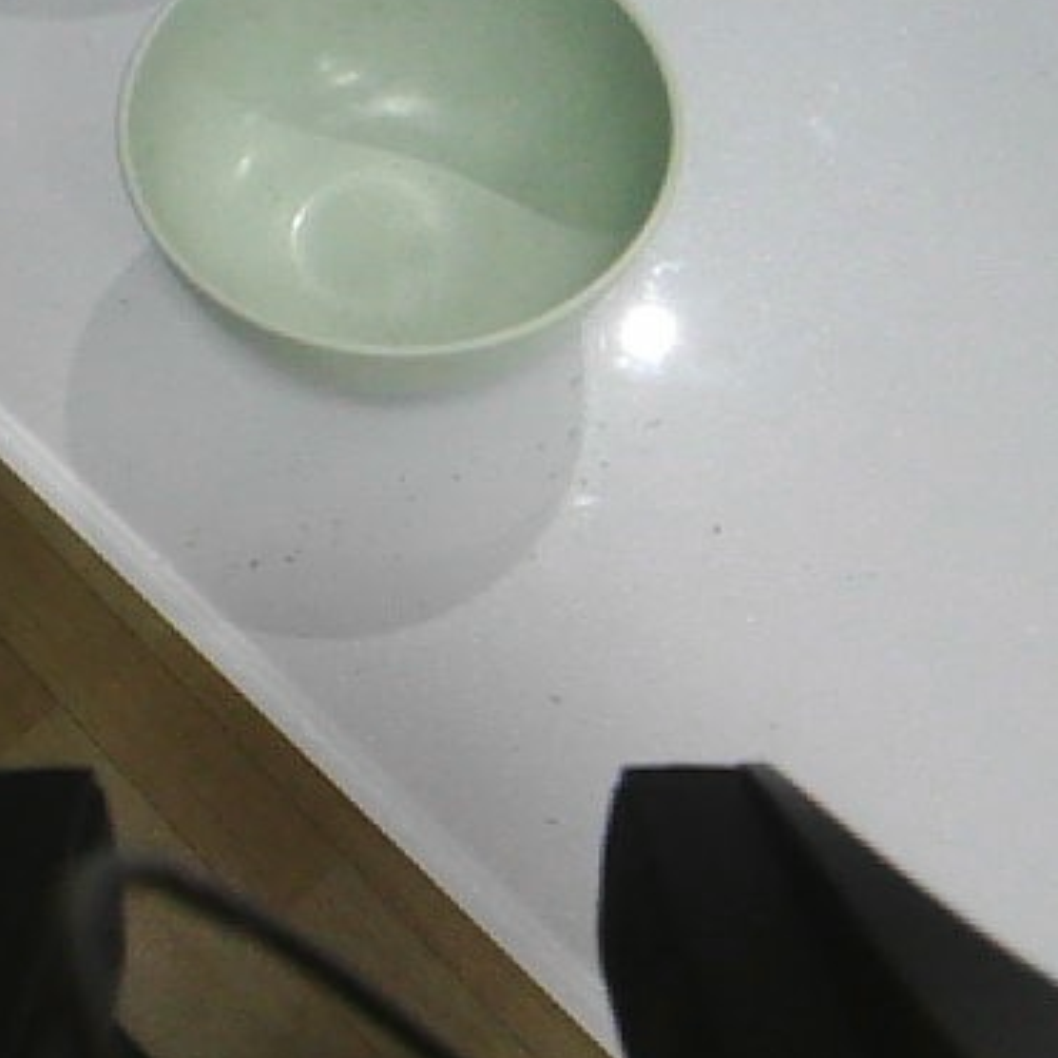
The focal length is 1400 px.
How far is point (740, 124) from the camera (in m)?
0.403
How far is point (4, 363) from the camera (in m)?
0.373
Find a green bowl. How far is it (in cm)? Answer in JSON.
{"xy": [397, 115], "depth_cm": 38.4}
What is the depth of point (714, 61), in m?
0.412
